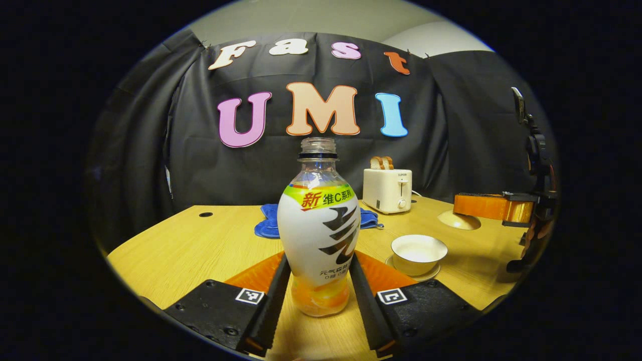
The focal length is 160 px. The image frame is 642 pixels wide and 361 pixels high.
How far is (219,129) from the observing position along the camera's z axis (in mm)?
609

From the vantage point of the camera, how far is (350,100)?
71.5 centimetres

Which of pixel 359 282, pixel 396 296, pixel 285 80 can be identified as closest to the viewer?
pixel 396 296

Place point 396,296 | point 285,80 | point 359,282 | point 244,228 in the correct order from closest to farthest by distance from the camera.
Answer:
1. point 396,296
2. point 359,282
3. point 244,228
4. point 285,80

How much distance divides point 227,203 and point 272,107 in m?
0.547

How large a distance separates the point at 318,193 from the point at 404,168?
843 millimetres

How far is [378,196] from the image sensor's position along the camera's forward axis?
524 mm

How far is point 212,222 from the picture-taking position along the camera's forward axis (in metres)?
0.396

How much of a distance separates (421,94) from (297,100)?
31.49 inches

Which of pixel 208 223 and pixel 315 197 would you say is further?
pixel 208 223

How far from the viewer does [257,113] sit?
2.081 ft

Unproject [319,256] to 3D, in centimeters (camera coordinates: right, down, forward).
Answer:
(-0.1, 5.8, 10.1)

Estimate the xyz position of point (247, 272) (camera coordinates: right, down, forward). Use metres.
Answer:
(-0.056, 0.077, 0.095)

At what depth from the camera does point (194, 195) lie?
1.954 feet

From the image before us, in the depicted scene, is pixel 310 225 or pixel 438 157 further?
pixel 438 157

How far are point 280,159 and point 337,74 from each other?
24.01 inches

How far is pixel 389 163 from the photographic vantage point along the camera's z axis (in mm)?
565

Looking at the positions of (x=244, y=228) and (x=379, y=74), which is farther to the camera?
(x=379, y=74)

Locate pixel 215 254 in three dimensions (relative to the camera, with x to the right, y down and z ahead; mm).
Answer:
(-204, 157, 232)

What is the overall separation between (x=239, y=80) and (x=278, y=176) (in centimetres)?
62.4

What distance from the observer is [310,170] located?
111 millimetres

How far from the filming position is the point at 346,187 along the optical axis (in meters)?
0.110

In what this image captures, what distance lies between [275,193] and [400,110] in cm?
86.0
